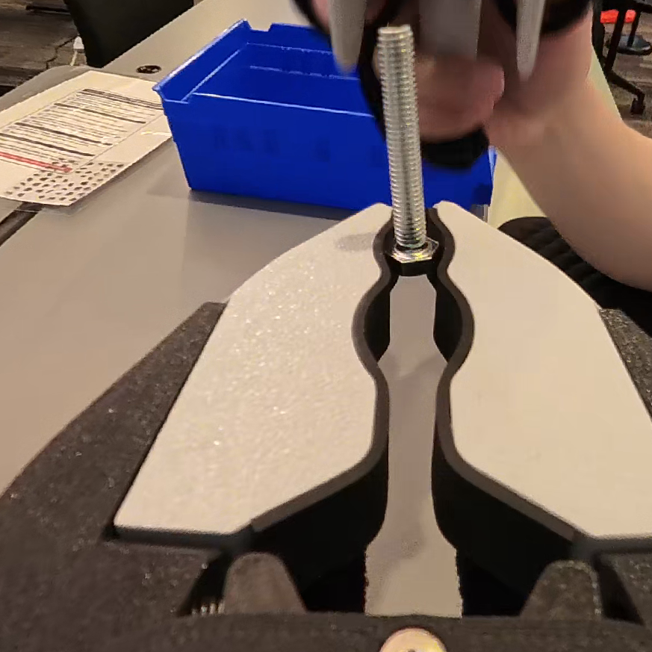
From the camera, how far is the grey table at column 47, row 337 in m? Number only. 0.447
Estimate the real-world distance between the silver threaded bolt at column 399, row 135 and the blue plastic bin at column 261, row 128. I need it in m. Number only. 0.434
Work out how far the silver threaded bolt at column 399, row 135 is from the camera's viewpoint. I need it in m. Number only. 0.099
